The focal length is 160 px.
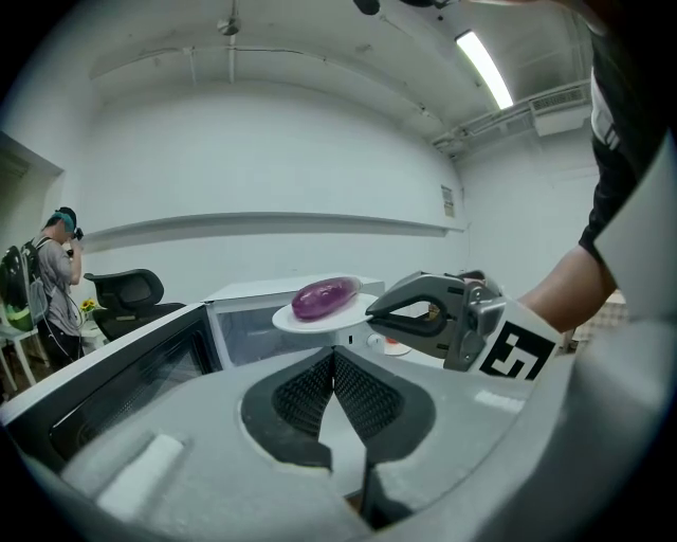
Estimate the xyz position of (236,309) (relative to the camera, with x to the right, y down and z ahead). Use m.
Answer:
(-0.212, 0.090, 0.308)

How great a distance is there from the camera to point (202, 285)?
3.683ft

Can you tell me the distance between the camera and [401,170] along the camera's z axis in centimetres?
182.4

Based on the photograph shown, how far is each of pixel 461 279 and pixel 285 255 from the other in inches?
55.50

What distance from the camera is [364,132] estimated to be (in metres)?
1.577

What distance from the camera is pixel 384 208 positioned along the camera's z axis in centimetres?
170.6

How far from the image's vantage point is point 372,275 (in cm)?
183.0

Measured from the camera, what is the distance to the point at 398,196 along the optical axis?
70.85 inches

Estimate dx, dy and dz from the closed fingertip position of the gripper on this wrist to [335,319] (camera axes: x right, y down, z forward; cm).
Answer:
(-0.7, 1.0, 8.3)

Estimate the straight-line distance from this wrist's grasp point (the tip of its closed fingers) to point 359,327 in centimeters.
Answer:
29.8

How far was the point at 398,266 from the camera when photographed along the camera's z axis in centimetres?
200.3

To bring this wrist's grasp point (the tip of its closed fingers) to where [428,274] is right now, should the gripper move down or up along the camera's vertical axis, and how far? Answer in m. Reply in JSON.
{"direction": "up", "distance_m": 0.046}

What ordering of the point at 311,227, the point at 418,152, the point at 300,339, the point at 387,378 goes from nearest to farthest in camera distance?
the point at 387,378
the point at 300,339
the point at 311,227
the point at 418,152

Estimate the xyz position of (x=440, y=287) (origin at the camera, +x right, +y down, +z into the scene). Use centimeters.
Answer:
(11.0, 2.0, 14.8)

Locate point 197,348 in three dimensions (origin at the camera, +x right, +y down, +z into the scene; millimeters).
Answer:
(-261, 154, 229)

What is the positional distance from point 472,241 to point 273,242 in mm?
3524

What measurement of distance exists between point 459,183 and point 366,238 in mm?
2753

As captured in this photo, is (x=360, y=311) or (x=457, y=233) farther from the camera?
(x=457, y=233)

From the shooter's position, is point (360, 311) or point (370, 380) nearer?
point (370, 380)

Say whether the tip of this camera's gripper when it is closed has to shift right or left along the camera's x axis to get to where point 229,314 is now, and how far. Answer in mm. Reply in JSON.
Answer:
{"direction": "left", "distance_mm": 354}

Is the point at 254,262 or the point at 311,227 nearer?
the point at 254,262

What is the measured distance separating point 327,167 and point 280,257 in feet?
3.200

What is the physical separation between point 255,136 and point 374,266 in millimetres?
1818

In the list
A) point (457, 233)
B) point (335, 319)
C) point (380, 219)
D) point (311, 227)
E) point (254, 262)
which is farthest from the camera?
point (457, 233)

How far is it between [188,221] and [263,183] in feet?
2.369

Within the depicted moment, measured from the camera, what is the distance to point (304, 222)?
1476 mm

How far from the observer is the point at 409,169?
1.896 m
